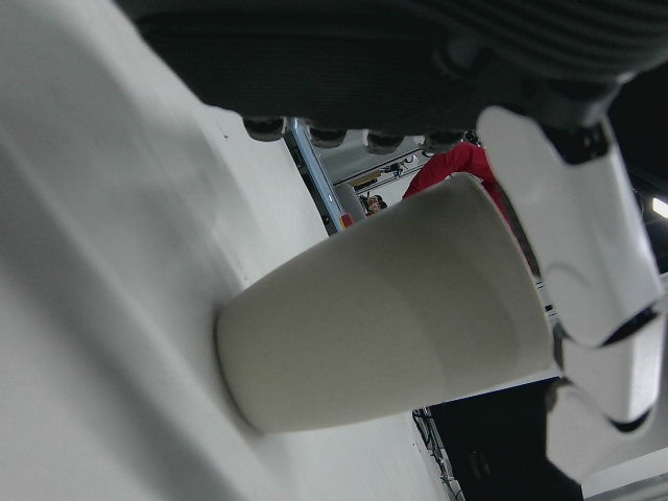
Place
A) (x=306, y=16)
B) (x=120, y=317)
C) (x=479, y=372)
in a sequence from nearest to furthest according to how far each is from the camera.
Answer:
1. (x=306, y=16)
2. (x=120, y=317)
3. (x=479, y=372)

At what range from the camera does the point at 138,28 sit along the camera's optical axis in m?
0.081

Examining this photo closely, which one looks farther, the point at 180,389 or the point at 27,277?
the point at 180,389

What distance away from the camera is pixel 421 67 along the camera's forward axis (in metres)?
0.082

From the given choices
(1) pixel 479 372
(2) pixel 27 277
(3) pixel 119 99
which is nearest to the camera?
(2) pixel 27 277

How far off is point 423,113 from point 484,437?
133.1 centimetres

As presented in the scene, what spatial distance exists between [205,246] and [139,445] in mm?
103

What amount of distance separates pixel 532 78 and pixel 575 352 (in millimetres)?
49

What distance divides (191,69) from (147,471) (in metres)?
0.090

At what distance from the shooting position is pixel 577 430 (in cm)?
10.4

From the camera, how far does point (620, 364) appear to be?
82 millimetres

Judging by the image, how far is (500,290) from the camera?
142 millimetres

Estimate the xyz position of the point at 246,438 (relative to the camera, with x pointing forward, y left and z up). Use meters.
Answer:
(0.171, 0.032, -0.068)

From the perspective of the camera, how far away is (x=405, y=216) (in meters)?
0.159

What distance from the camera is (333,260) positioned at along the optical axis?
0.535ft

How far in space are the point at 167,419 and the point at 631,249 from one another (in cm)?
11.4

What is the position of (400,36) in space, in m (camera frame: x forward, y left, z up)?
(0.077, -0.010, 0.034)

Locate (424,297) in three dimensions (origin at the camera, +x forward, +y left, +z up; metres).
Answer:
(0.146, -0.027, -0.015)

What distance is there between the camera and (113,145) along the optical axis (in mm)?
159

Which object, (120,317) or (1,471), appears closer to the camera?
(1,471)

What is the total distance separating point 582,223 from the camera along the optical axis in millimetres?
75

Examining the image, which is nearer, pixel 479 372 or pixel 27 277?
pixel 27 277

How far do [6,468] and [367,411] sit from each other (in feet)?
0.363
